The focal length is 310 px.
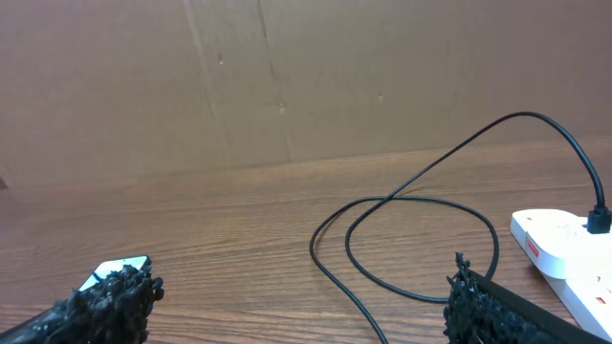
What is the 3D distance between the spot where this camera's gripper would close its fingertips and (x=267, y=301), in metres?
0.26

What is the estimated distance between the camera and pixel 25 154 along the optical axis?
0.79m

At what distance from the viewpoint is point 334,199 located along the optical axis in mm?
494

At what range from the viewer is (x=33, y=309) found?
385mm

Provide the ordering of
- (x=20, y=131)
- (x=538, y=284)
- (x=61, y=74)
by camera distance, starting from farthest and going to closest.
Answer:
(x=20, y=131) → (x=61, y=74) → (x=538, y=284)

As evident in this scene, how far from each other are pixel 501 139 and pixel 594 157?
0.13 m

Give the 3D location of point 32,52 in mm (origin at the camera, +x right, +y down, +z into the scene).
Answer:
(-582, -252, 660)

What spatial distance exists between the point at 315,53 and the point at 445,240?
382mm

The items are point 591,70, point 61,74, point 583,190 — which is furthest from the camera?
point 61,74

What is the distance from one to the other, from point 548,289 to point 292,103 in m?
0.47

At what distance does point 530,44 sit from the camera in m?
0.50

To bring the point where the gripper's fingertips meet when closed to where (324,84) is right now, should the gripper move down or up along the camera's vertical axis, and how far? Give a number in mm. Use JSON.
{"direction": "up", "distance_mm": 196}

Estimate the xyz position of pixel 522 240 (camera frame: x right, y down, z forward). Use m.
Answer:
(0.231, 0.074, 0.324)

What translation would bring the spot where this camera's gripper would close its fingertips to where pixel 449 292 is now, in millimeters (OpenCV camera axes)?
(143, 83, 205)

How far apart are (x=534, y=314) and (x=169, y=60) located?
0.68m

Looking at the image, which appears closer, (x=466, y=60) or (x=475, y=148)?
(x=466, y=60)

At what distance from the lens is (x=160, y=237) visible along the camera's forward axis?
0.48 meters

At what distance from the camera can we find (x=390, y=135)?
0.60 meters

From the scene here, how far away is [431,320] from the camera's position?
0.28m

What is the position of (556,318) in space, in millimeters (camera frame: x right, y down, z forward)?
(53, 31, 64)

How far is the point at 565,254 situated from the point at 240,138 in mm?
551

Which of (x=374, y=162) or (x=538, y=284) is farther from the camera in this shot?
(x=374, y=162)

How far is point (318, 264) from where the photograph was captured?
35.3 centimetres

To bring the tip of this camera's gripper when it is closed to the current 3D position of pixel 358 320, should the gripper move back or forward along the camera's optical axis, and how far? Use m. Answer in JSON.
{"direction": "forward", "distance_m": 0.196}

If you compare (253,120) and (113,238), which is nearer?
(113,238)

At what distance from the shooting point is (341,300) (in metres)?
0.32

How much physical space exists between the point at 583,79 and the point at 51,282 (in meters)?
0.87
